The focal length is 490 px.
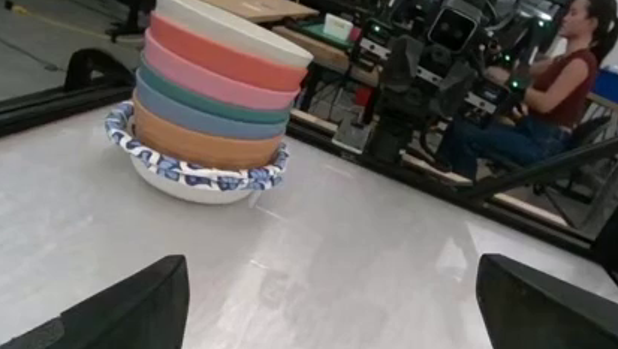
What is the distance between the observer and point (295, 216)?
0.544 metres

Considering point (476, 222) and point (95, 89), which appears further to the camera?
point (476, 222)

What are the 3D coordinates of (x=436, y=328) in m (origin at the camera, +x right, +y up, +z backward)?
(0.116, -0.141, -0.442)

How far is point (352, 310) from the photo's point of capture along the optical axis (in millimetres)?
419

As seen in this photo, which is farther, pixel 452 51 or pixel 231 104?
pixel 452 51

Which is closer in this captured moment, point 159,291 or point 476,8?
point 159,291

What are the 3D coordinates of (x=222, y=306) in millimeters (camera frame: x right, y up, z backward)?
(-66, -100, -362)

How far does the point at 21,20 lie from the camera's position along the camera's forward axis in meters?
3.686

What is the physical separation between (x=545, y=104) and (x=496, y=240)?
6.859 ft

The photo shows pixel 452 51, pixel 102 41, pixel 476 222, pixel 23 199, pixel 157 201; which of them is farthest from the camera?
pixel 102 41

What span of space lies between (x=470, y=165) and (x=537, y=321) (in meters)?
2.202

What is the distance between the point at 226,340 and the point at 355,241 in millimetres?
242

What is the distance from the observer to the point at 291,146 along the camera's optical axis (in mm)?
763

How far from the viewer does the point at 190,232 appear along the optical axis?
0.437 metres

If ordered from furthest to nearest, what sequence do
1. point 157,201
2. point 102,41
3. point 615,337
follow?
point 102,41 > point 157,201 > point 615,337

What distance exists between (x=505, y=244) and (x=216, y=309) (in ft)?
1.605

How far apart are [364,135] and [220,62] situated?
1.429 feet

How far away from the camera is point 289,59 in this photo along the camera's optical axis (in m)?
0.424

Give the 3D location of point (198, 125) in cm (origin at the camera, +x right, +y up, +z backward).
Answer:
(-9.5, 4.2, -41.2)

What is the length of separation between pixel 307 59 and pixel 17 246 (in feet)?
0.929

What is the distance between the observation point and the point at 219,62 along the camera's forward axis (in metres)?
0.396

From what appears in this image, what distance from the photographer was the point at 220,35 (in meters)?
0.393

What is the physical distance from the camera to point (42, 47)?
326.5cm
